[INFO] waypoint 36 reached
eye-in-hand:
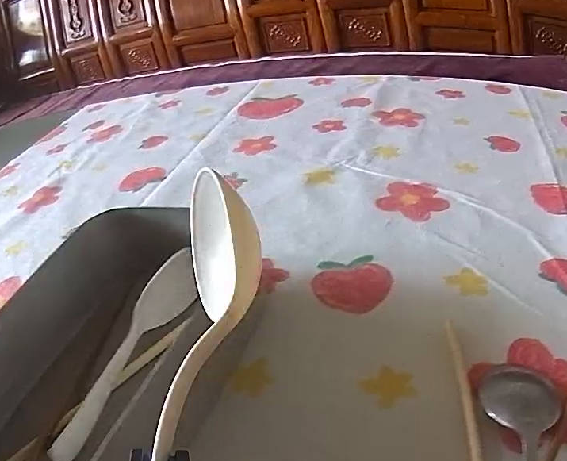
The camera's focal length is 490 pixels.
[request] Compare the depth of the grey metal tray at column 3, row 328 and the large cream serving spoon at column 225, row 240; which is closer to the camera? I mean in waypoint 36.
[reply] the large cream serving spoon
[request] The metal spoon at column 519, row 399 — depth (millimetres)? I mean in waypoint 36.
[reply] 205 millimetres
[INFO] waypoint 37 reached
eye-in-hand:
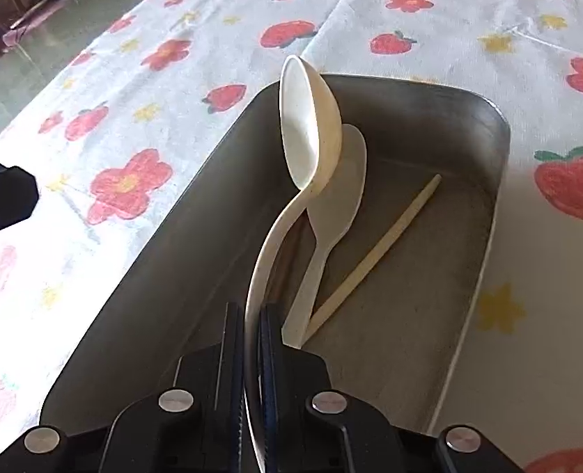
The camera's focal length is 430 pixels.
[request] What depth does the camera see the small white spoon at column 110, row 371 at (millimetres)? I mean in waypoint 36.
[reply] 249 millimetres
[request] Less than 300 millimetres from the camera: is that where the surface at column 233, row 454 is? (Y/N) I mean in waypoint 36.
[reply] Y
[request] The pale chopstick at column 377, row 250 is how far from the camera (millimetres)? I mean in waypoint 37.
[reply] 199 millimetres
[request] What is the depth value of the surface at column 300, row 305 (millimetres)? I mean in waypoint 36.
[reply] 288 millimetres
